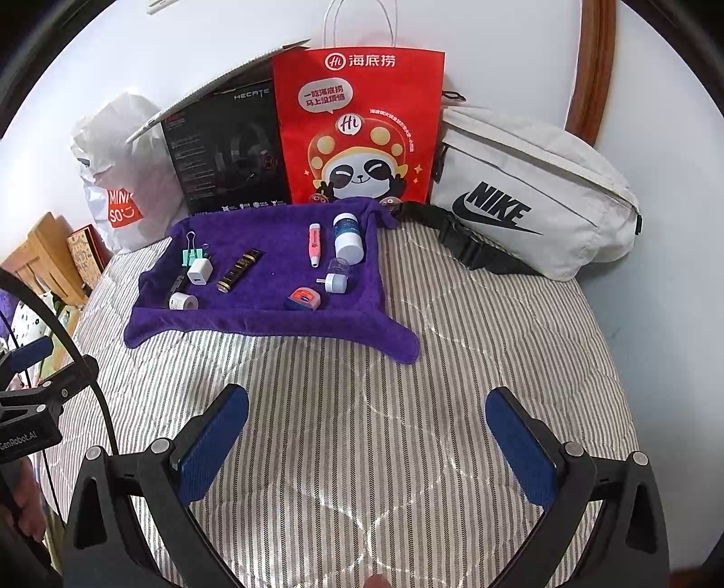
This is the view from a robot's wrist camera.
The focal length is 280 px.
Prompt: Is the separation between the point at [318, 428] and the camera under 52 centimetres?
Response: Yes.

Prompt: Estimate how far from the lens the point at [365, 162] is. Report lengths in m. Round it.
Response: I'd estimate 0.37 metres.

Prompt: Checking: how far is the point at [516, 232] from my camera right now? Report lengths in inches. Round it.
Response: It's roughly 14 inches from the lens.

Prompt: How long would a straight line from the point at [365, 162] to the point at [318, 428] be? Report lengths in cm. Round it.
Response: Approximately 36 centimetres.

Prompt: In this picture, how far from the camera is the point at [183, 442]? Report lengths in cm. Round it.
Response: I'd estimate 6 centimetres.

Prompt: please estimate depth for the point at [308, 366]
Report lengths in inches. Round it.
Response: Roughly 11 inches.

